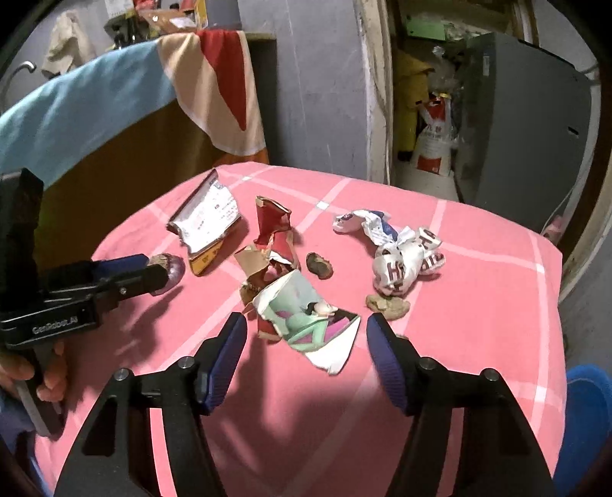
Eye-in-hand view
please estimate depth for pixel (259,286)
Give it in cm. Approximately 13.6 centimetres.
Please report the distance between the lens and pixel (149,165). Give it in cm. It's about 27.4 centimetres away.
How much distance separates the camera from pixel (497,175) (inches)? Looks like 24.3 inches.
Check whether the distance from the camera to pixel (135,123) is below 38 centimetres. yes
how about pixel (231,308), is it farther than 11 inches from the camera no
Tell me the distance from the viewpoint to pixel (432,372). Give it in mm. The camera is 65 millimetres from pixel (432,372).
